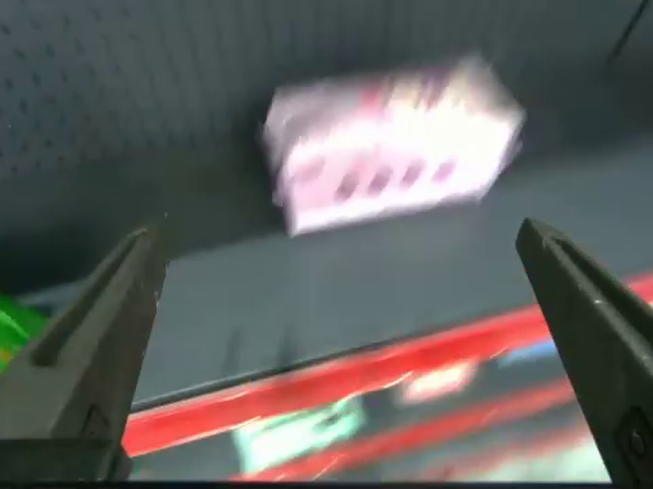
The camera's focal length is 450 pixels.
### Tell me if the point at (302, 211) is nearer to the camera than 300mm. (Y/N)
N

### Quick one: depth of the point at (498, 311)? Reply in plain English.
Depth: 394mm.

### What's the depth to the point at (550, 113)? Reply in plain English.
The point at (550, 113) sits about 547mm away.

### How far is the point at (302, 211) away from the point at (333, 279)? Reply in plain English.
Approximately 70mm.

